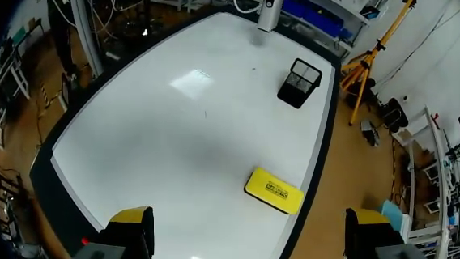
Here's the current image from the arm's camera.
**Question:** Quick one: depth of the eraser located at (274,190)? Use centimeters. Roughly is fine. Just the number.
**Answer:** 30

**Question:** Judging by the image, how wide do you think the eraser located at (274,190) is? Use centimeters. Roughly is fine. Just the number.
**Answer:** 5

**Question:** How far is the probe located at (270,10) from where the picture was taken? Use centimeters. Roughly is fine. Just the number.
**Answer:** 36

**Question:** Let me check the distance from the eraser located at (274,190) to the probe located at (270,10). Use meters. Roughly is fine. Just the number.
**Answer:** 0.43

